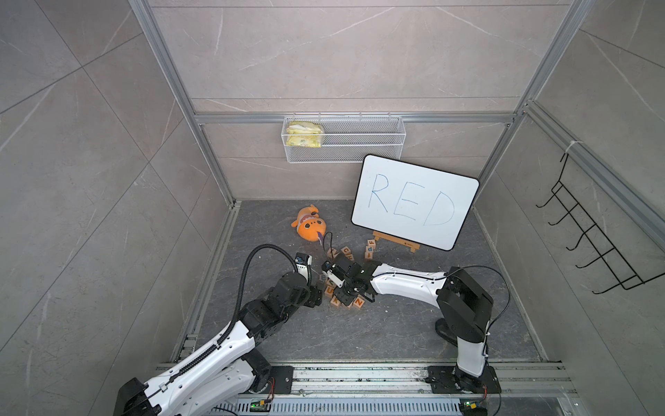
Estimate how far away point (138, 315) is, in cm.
71.0
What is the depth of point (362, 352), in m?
0.803
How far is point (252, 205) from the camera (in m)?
1.223
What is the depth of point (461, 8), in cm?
71.0
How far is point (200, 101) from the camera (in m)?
0.908
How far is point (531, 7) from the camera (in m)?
0.713
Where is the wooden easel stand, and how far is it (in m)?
(413, 246), 1.010 m
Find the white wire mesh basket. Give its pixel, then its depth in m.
(319, 138), 0.894 m
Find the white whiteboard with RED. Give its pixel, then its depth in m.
(394, 198), 0.973 m
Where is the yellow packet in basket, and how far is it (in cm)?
(307, 135), 89.4 cm
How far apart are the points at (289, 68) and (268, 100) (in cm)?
13.9
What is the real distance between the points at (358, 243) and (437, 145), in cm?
52.4
